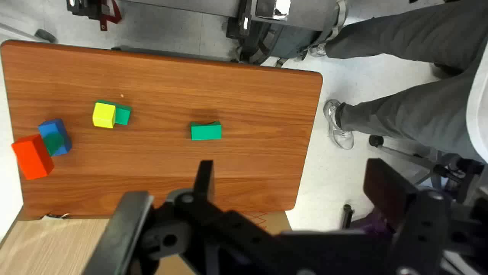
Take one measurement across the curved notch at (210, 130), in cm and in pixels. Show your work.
Actual size: about 6.0 cm
Opposite edges: (190, 131), (222, 130)
Apparent size = sqrt((222 - 190)^2 + (131 - 130)^2) = 32 px
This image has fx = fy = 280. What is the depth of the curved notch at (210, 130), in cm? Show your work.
Distance from the camera = focal length * actual size / apparent size = 280 * 6.0 / 32 = 52.5 cm
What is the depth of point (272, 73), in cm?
55.5
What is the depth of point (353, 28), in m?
1.048
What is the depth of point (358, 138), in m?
1.490
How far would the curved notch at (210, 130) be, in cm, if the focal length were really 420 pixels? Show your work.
Distance from the camera = focal length * actual size / apparent size = 420 * 6.0 / 32 = 78.8 cm
